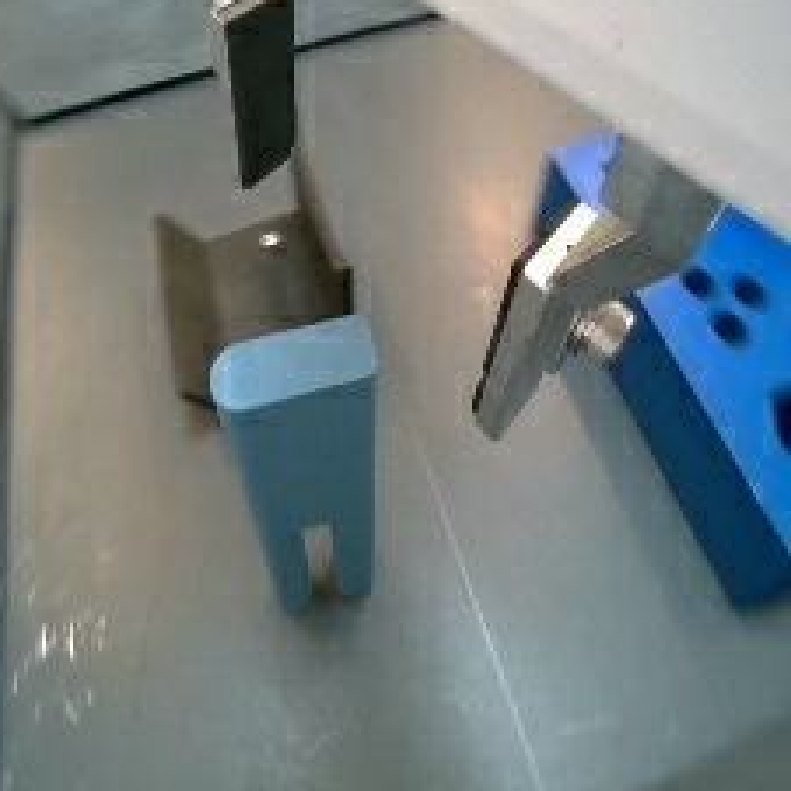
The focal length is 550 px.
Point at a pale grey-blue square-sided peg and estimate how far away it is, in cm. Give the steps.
Pixel: (302, 449)
Edges: (244, 483), (373, 450)
Span in pixels = sqrt((373 - 244)^2 + (483 - 450)^2) = 133 px
Actual span: about 4.7 cm
Distance = focal length * actual span / span in pixels = 550 * 4.7 / 133 = 19.4 cm
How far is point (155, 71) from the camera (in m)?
0.501
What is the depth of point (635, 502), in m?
0.307
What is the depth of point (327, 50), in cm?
52.2
